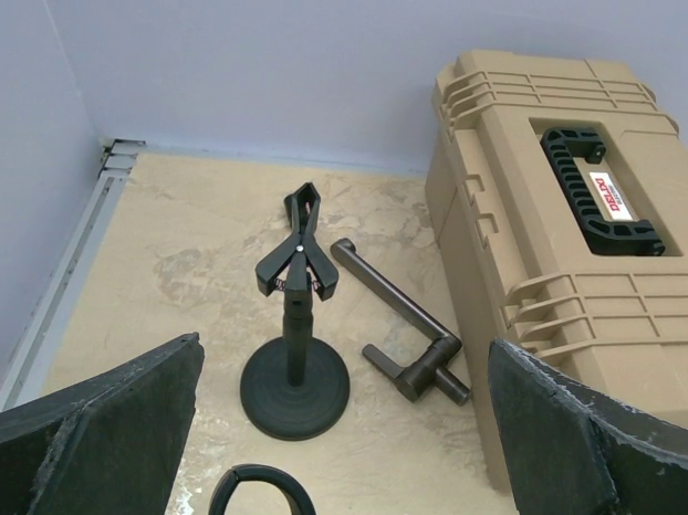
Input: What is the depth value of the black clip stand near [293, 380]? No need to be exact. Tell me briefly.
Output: 0.46 metres from the camera.
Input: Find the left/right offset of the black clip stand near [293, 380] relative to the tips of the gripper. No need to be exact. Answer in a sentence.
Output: It's 0.07 metres to the left.
